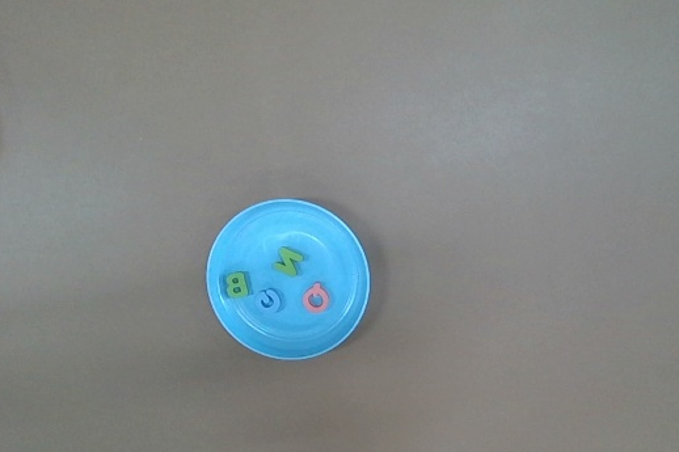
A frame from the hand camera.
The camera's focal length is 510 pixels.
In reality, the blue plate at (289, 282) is 20 centimetres wide.
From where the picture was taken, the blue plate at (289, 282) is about 63 centimetres away.
